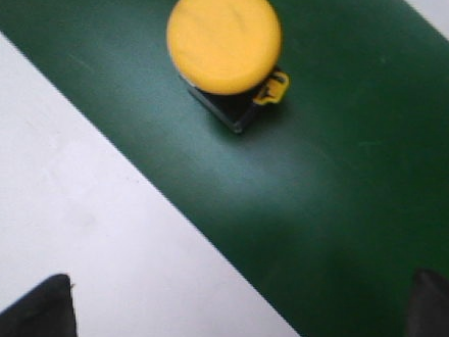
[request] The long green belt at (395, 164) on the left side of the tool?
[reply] no
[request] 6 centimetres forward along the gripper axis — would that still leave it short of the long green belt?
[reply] yes
